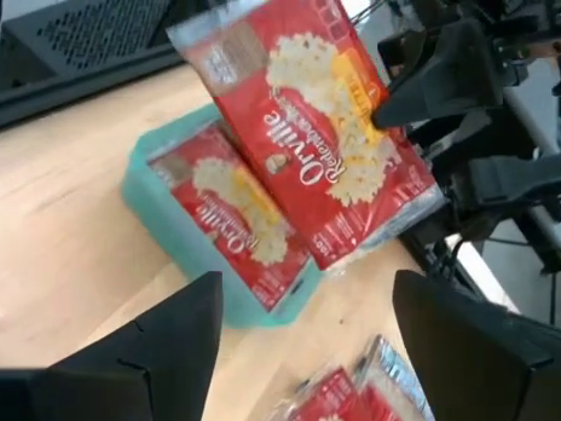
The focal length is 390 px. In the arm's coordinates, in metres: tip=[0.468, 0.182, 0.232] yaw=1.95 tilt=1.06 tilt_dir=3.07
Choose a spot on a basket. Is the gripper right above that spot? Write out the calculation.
Basket: pixel (156, 199)
Where the gripper would land: (84, 389)
Offset right in the image: about 0.007 m
Offset up in the image: about 0.131 m
Image right, in the arm's axes = (cos(yaw), sin(yaw)) = (cos(1.95), sin(1.95)) = (-0.370, 0.929)
Image up, in the arm's axes = (-sin(yaw), cos(yaw)) = (-0.929, -0.370)
Move = offset right * image right + offset up * image up = 0.007 * (-0.370, 0.929) + 0.131 * (-0.929, -0.370) = (-0.124, -0.042) m
Target = tip + move = (0.468, 0.182) + (-0.124, -0.042) = (0.344, 0.140) m
Length of the move = sqrt((-0.124)^2 + (-0.042)^2) = 0.131 m
Lined up (within 0.02 m)? 0.131 >= 0.02, so no
